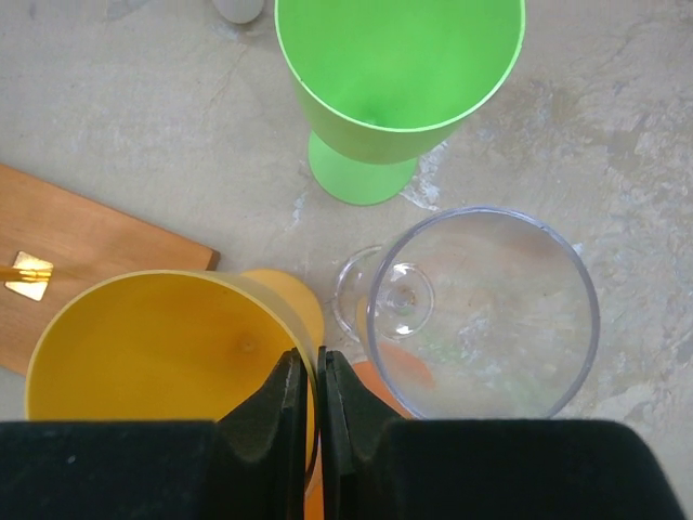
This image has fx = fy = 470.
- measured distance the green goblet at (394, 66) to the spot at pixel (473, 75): 5.8 centimeters
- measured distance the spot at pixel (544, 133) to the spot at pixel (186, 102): 24.6 centimeters
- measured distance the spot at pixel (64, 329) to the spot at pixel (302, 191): 20.7 centimeters
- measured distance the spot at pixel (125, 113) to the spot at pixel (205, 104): 5.6 centimeters
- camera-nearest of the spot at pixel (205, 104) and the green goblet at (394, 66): The green goblet at (394, 66)
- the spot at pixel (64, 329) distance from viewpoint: 13.0 centimeters
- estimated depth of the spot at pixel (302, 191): 31.9 centimeters
